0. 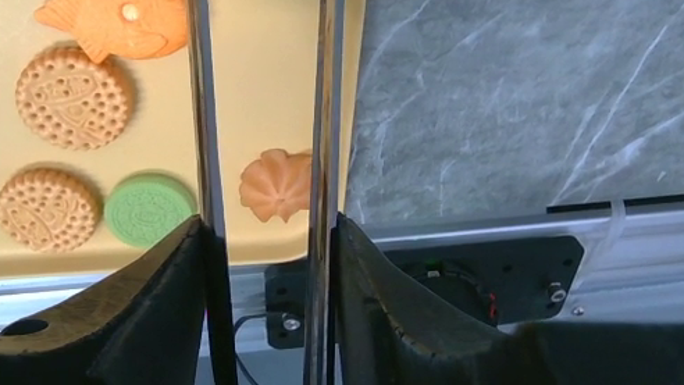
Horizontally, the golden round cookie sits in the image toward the left.
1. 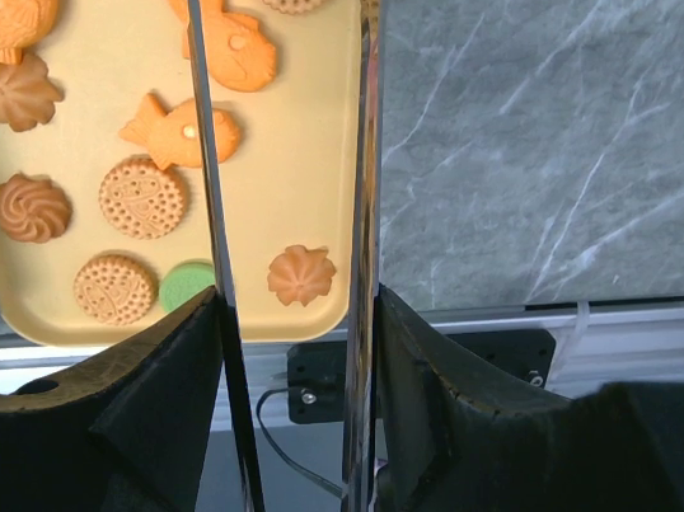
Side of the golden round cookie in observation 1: left.
